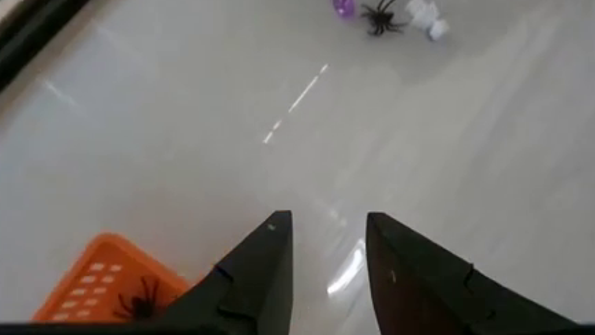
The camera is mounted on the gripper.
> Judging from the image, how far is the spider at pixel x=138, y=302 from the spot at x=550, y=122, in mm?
296 millimetres
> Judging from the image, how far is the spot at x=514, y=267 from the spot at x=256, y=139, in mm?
188 millimetres
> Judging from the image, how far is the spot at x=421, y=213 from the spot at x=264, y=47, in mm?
150 millimetres
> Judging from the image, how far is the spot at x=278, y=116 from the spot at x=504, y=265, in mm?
177 millimetres
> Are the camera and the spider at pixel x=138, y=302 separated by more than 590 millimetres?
no
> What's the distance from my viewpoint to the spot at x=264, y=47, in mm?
294 millimetres
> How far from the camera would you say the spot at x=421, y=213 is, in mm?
291 millimetres
